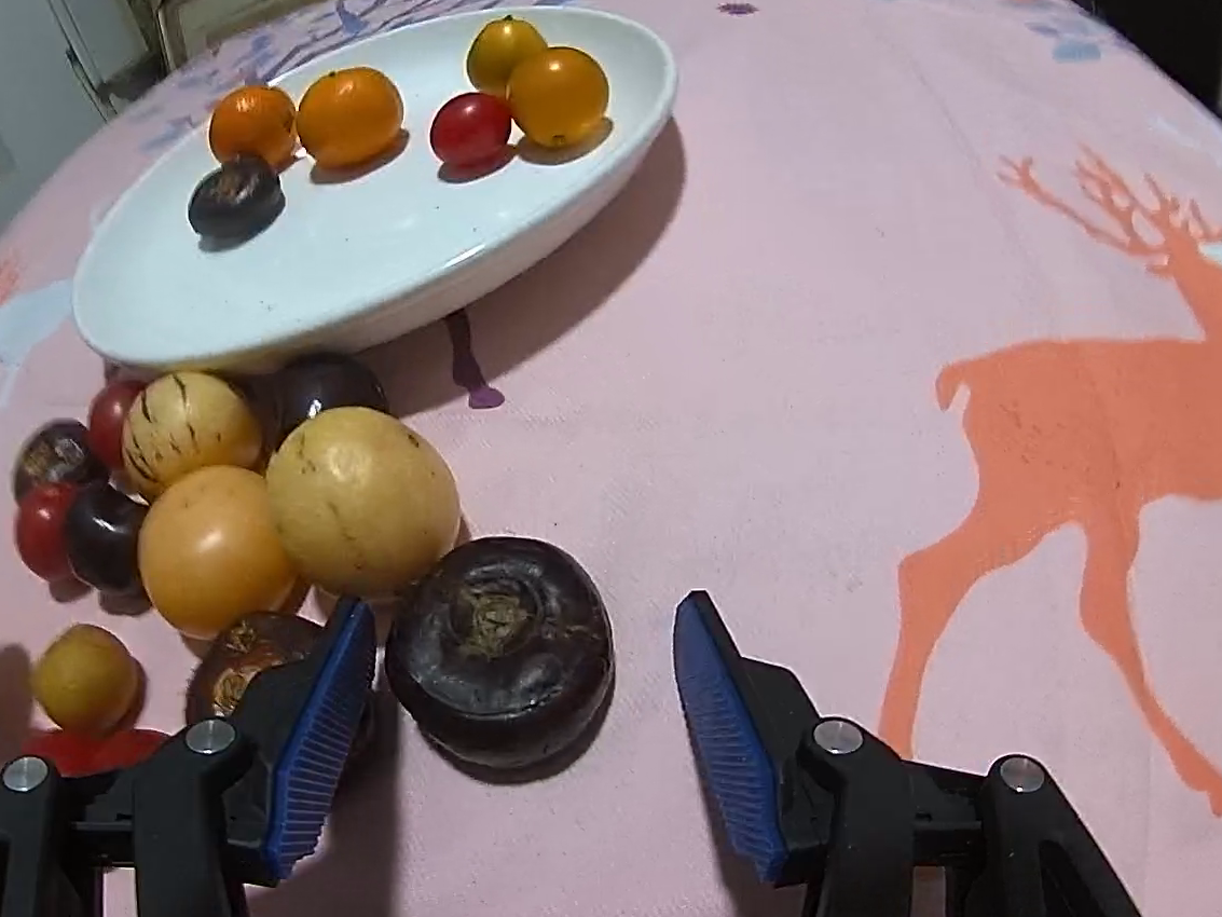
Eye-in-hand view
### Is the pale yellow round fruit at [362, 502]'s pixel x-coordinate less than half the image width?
yes

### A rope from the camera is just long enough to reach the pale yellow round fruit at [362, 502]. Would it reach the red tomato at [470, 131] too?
no

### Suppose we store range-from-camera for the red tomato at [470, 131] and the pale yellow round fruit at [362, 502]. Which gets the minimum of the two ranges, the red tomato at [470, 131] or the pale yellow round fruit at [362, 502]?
the pale yellow round fruit

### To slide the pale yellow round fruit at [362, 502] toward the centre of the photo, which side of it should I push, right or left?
left

